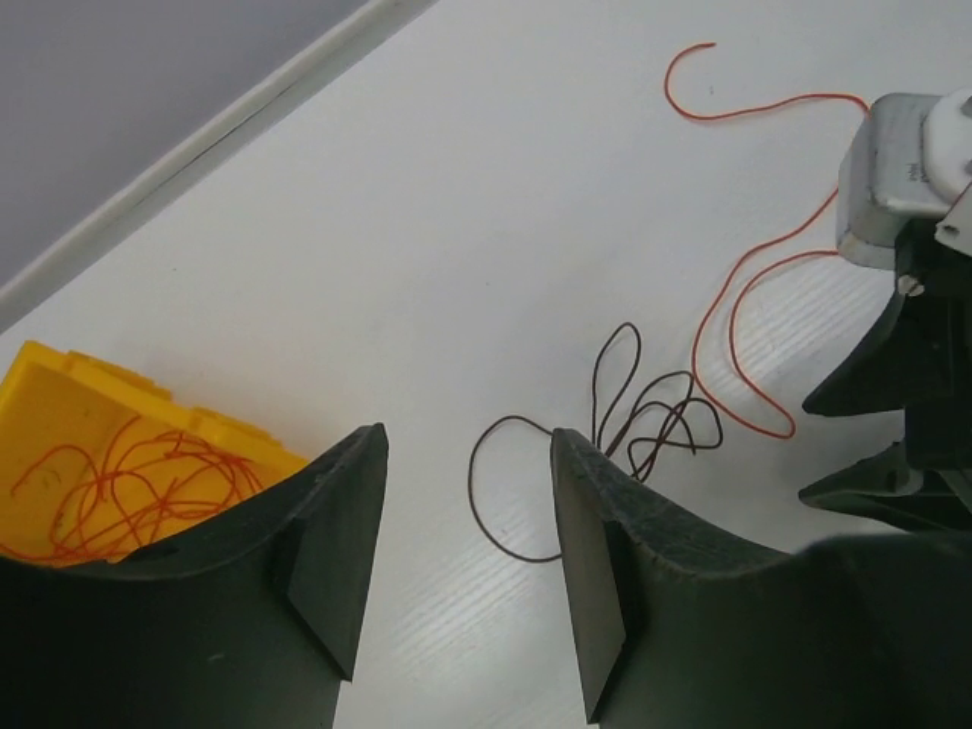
### How should I move, left or right, to get my gripper in line with the adjoining orange bin at (x=113, y=467)? Reply in plain English.
Going by the photo, left.

### Approach-axis distance from fingertips to the adjoining orange bin at (x=113, y=467), please. Reply in plain English.
10.7 centimetres in the pointing direction.

